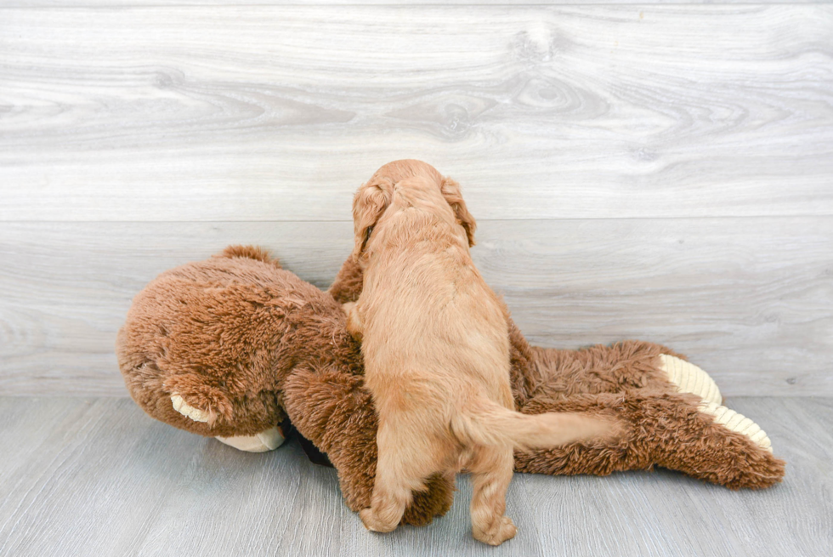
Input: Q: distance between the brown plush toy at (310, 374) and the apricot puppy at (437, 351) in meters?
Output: 0.159 metres
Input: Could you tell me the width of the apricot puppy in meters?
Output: 0.129 metres
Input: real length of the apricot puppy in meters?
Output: 0.344 metres
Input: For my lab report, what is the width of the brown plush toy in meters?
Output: 0.241 metres
